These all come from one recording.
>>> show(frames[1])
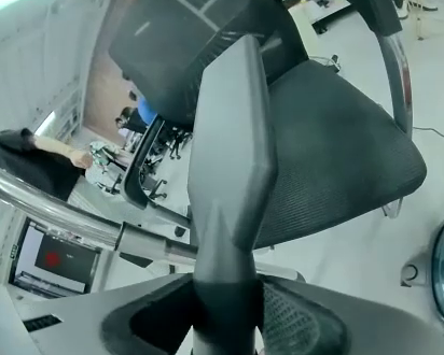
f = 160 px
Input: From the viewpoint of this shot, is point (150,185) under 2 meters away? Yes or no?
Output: no
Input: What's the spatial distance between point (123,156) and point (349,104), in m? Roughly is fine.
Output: Roughly 2.5 meters in a straight line.
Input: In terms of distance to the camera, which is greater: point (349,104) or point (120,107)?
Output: Point (120,107) lies farther out.
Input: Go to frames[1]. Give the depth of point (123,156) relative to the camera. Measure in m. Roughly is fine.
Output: Depth: 2.1 meters.
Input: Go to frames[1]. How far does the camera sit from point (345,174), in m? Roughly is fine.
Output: Around 0.2 meters.
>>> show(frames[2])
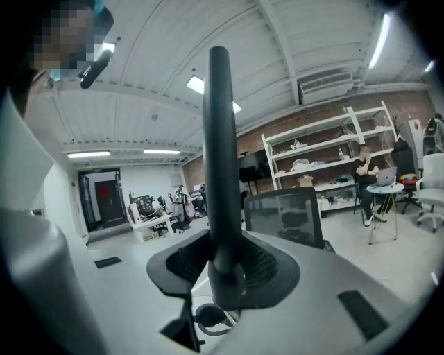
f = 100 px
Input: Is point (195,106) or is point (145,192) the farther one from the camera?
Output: Looks like point (145,192).
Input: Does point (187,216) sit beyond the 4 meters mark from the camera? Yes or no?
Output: no
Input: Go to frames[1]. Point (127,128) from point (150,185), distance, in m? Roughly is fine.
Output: Looks like 1.0 meters.
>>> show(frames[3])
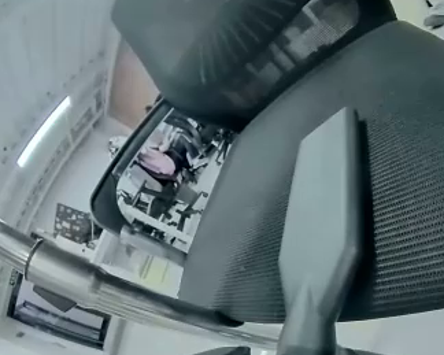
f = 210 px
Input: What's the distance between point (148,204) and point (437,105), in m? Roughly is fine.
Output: About 2.5 meters apart.
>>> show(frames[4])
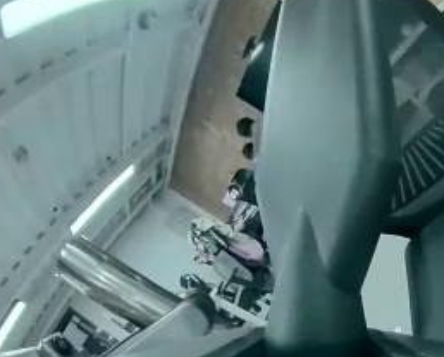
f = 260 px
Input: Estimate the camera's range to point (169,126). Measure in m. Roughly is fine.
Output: 5.0 meters or so.
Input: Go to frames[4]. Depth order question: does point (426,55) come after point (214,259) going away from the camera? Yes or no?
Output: no
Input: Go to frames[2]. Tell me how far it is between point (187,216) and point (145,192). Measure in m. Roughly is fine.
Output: They're about 3.7 meters apart.
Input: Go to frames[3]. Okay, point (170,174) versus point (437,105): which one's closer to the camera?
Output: Point (437,105) sits closer.
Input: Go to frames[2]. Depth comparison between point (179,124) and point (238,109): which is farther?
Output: Looks like point (179,124).
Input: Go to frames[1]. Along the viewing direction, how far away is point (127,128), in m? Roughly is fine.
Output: I'd estimate 2.5 meters.
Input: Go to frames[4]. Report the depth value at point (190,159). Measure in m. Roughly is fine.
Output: It's about 5.3 meters away.
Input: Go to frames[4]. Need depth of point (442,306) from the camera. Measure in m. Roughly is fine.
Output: I'd estimate 0.4 meters.
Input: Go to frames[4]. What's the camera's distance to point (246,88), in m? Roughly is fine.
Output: Depth: 3.0 meters.
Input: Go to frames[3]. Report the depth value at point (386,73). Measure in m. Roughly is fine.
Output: Roughly 0.2 meters.
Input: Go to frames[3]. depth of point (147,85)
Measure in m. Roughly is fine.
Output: 4.3 meters or so.
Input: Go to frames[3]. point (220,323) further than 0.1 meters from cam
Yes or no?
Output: yes
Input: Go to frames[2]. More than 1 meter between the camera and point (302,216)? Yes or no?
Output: no
